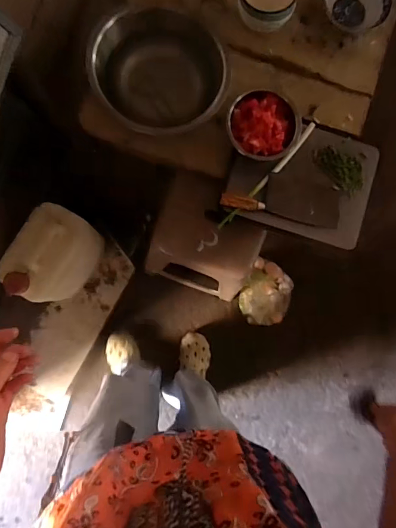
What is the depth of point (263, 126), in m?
0.86
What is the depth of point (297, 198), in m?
0.91
